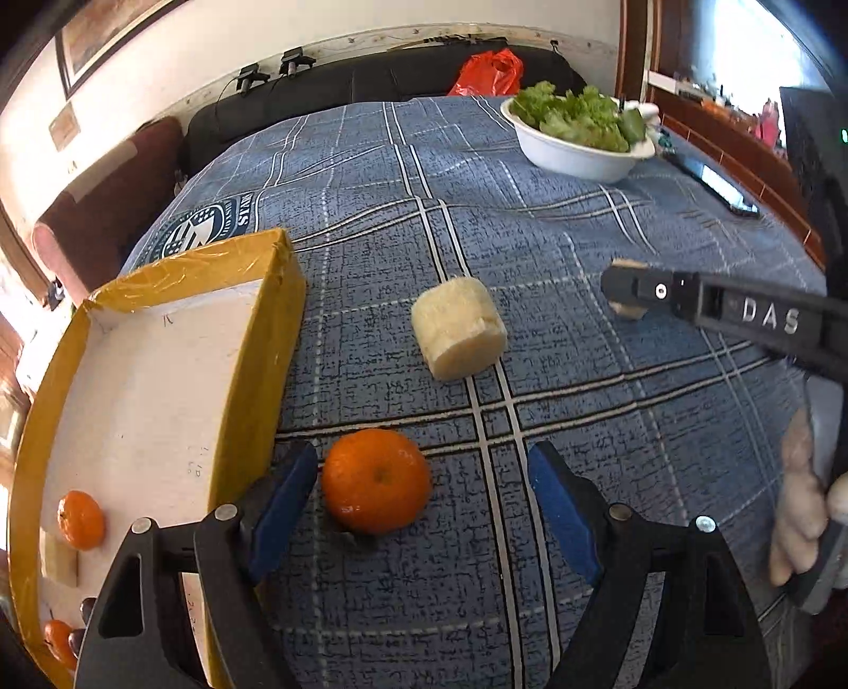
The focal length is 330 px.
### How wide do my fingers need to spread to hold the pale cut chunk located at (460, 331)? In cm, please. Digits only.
3.4

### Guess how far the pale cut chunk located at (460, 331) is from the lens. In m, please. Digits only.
0.123

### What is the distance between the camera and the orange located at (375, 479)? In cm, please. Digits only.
9.4

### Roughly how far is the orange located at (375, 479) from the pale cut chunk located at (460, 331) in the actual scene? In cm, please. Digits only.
6.3

